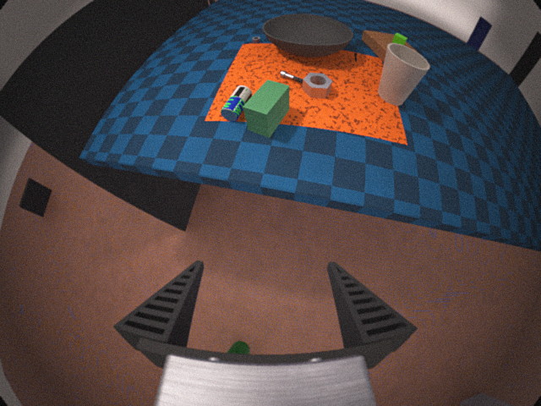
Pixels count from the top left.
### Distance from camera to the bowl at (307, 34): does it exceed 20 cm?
Yep.

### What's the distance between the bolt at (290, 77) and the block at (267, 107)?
About 12 cm.

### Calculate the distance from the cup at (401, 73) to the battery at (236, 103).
About 23 cm.

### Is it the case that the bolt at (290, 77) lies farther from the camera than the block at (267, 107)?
Yep.

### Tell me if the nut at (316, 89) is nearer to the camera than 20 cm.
Nope.

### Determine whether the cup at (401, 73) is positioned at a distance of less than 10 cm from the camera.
Nope.

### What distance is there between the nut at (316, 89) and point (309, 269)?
About 83 cm.

